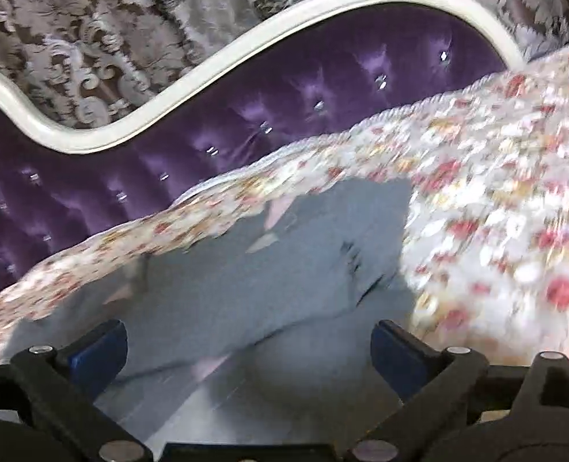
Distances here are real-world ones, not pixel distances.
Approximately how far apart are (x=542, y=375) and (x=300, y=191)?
1.322 ft

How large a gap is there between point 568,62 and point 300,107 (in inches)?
14.95

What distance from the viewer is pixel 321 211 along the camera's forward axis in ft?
1.249

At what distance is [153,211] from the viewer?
69.8cm

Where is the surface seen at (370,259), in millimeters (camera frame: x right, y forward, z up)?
(56, 278, -19)

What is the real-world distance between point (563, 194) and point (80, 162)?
28.47 inches

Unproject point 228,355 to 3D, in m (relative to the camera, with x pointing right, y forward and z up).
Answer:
(-0.034, 0.255, -0.077)

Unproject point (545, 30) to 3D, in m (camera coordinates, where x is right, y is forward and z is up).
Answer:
(0.412, 0.526, 0.308)

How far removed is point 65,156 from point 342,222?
0.589 m

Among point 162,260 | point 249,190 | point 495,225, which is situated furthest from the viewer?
point 249,190

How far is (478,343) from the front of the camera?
0.629 feet

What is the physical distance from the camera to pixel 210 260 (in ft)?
1.318

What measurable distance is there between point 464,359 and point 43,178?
0.792 metres

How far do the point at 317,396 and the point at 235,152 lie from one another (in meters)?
0.487

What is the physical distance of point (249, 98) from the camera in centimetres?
60.2

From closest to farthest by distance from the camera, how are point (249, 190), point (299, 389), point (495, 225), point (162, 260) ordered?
1. point (299, 389)
2. point (495, 225)
3. point (162, 260)
4. point (249, 190)

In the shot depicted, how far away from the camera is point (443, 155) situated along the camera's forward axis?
383 mm

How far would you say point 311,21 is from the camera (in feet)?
1.847

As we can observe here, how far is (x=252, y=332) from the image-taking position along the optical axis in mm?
266

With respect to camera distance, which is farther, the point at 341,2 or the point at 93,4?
the point at 93,4

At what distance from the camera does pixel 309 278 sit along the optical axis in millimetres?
294

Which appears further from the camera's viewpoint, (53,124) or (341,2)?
(53,124)

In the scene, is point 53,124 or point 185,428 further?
point 53,124
